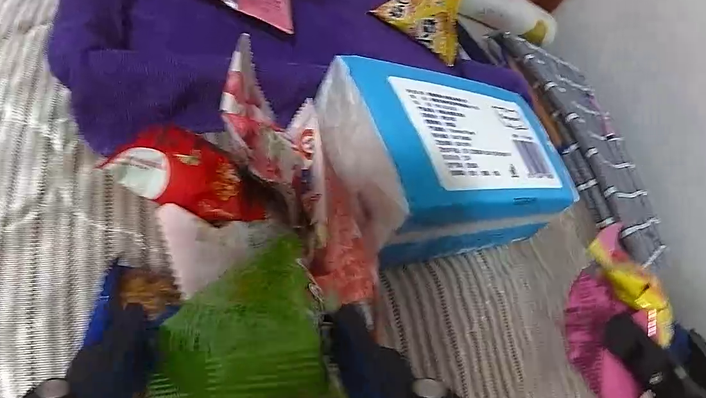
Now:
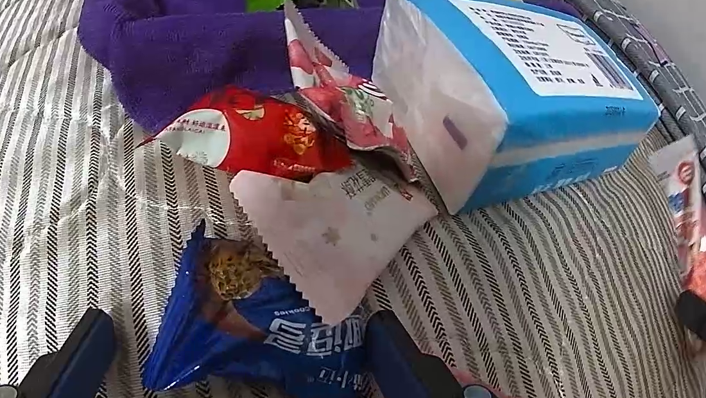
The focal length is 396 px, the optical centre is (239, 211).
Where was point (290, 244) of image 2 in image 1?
[194, 279]
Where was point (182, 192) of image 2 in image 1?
[118, 215]
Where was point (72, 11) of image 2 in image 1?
[43, 7]
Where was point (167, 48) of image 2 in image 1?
[123, 83]
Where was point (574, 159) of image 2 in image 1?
[475, 235]
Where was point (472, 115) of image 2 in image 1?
[380, 197]
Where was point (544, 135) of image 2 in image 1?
[446, 221]
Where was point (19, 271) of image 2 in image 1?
out of view
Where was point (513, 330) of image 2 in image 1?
hidden
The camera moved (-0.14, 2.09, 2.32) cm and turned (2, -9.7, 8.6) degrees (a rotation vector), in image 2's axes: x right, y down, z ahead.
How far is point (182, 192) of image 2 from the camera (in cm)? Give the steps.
Same point in image 1: (118, 215)
Lens distortion: small
With the camera's turn undone = (118, 215) rotated by (-2, 9.7, -8.6) degrees = (191, 241)
Disparity in y = 241 - 192 = 49 px
Pixels from centre = 241 - 211 = 30 px
Depth = (focal length × move down - pixels from centre × move ahead) / disparity = (396 × 2.09 - 30 × 2.32) / 49 = (827.64 - 69.6) / 49 = 758.04 / 49 = 15.5 cm
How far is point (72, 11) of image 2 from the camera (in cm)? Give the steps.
Same point in image 1: (43, 7)
Lens distortion: too large to triangulate
Estimated depth ≈ 23.2 cm
